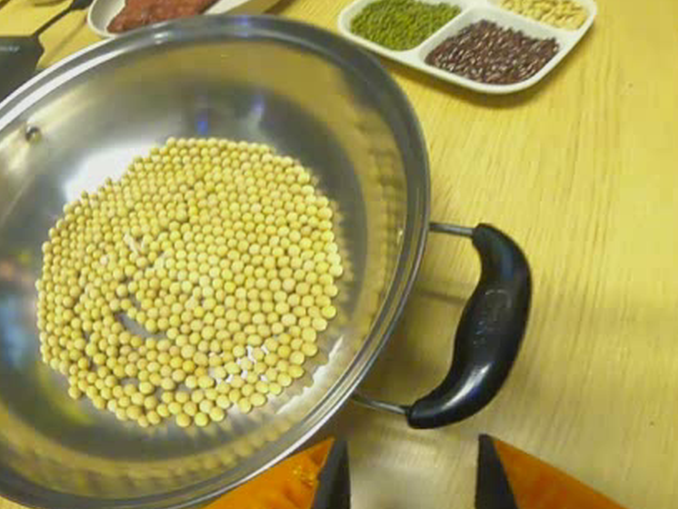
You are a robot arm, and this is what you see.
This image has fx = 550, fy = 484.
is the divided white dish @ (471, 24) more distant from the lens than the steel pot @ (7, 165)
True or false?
True
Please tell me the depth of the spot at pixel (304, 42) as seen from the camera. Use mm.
239 mm
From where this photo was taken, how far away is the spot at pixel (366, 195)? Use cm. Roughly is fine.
23 cm
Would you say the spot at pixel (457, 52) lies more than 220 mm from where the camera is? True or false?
True
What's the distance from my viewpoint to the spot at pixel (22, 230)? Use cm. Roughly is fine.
28 cm
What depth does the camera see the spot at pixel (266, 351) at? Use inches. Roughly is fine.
9 in
